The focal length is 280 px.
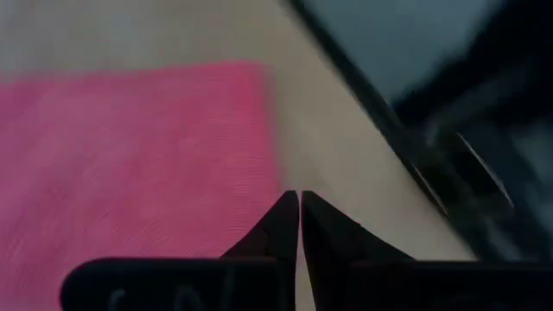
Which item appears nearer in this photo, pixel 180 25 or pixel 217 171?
pixel 217 171

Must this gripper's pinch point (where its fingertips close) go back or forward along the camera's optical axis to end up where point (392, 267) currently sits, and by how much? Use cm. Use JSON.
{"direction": "back", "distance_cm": 6.6}

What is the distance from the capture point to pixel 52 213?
6.40 inches

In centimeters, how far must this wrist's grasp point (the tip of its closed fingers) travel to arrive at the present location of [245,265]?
7.7

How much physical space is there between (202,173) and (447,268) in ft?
0.540

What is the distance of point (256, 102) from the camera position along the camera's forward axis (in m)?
0.209

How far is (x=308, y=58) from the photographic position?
232mm

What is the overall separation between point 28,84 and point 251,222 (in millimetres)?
182

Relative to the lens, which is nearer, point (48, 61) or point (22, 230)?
point (22, 230)

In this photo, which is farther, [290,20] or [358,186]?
[290,20]

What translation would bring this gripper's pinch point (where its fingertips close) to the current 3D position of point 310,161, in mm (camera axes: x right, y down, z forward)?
(12, -16, 87)

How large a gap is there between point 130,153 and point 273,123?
9.8cm

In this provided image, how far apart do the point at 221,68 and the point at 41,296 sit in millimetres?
179

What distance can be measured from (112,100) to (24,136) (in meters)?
0.056

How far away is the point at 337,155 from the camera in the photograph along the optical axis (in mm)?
201

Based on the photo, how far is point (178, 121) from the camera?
19.5cm

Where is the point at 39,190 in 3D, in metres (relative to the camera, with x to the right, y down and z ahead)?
(-0.144, 0.020, 0.167)

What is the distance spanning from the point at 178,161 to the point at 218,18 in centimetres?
13.2

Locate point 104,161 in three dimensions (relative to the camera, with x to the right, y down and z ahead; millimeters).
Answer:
(-112, 3, 178)

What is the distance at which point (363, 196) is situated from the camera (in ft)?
0.628

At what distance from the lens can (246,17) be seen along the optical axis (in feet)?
0.788

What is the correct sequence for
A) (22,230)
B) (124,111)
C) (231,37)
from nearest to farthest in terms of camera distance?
1. (22,230)
2. (124,111)
3. (231,37)

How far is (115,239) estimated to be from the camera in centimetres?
16.1

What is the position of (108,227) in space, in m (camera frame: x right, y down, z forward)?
(-0.100, 0.041, 0.163)

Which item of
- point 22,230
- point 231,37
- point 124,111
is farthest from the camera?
point 231,37

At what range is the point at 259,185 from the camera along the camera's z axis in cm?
18.5

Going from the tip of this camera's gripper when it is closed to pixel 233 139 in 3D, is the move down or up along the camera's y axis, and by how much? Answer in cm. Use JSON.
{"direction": "up", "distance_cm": 3.2}
